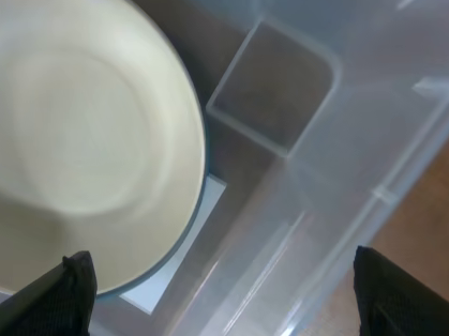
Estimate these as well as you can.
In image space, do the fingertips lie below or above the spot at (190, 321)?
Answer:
Above.
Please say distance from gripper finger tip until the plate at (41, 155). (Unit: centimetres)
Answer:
20.0 cm.
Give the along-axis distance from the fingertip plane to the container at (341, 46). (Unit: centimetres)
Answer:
18.1 cm.
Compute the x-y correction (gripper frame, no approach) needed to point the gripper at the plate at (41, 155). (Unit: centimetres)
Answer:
12.6 cm to the left and 4.1 cm down.
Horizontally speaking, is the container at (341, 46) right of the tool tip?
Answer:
Yep.
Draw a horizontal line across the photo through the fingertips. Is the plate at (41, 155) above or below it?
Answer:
Above.
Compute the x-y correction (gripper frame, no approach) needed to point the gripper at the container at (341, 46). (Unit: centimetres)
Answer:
8.8 cm to the right and 3.2 cm up.
